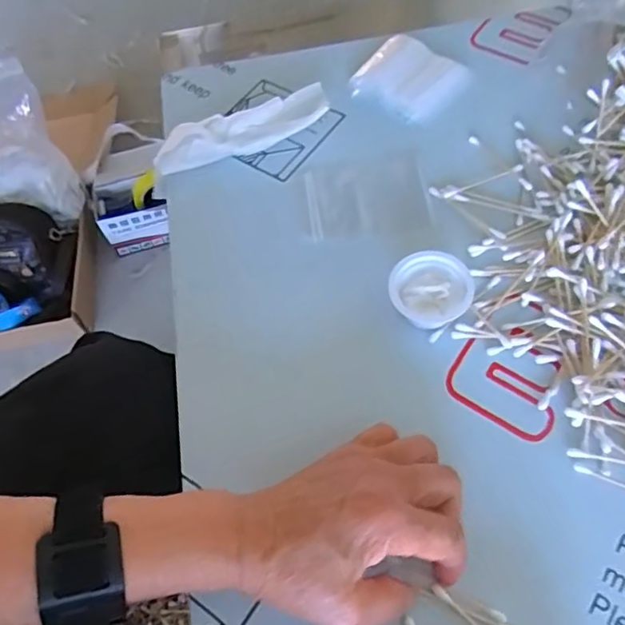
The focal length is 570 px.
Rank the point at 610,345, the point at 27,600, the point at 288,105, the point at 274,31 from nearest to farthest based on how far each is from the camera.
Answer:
the point at 27,600, the point at 610,345, the point at 288,105, the point at 274,31

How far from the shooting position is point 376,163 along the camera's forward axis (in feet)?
1.522

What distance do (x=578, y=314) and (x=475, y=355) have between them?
7.2 cm

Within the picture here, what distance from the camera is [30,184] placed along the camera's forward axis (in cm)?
90.2

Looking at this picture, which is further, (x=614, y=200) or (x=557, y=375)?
(x=614, y=200)

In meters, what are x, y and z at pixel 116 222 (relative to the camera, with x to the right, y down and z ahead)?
(-0.325, -0.149, 0.947)

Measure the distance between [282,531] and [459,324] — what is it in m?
0.187

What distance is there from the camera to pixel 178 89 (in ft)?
1.748

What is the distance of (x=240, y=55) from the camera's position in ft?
1.800

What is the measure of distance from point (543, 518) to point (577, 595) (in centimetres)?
4.2

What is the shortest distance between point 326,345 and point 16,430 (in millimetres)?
201

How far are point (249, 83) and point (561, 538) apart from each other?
1.459 ft

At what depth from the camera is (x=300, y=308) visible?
0.402m

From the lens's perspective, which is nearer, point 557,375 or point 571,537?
point 571,537

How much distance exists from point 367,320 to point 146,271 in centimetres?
69.7

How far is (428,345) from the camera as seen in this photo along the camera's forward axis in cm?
38.7

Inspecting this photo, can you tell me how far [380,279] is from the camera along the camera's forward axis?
410 mm

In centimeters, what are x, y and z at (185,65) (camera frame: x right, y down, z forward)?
(-12.3, -23.9, 55.3)

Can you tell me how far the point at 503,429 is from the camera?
0.361 meters

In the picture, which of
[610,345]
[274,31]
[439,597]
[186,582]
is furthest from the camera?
[274,31]

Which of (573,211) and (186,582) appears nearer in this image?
(186,582)

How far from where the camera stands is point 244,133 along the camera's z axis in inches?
18.25

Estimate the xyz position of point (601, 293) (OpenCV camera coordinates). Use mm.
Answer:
(192, -12, 380)
